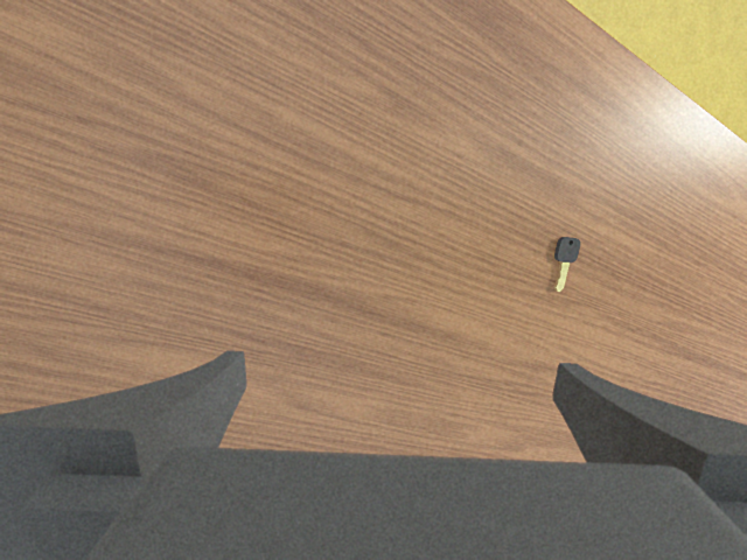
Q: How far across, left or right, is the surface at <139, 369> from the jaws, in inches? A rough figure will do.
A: 6 in left, more or less.
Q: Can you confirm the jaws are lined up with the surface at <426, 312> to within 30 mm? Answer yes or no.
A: No.
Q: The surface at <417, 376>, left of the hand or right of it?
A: For the surface at <417, 376>, it's right.
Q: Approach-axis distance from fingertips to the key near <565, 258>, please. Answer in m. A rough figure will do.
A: Approx. 0.20 m.
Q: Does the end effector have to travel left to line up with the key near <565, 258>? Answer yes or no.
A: No.
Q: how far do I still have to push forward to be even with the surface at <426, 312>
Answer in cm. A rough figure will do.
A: Around 17 cm forward.
